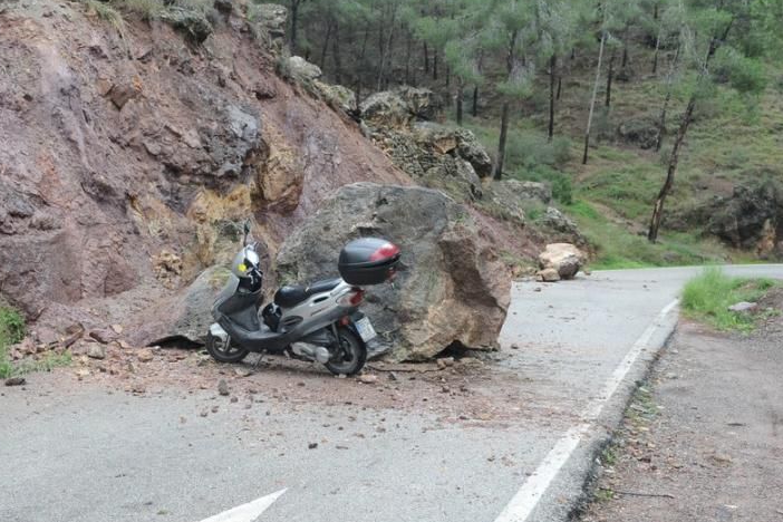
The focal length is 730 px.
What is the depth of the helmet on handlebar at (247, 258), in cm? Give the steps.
Edge pixels: (248, 244), (247, 276)
Real size ~ 34.4 cm
Apparent size = sqrt((248 - 247)**2 + (276 - 244)**2) = 32 px
Distance = focal length * real size / apparent size = 730 * 34.4 / 32 = 784.8 cm
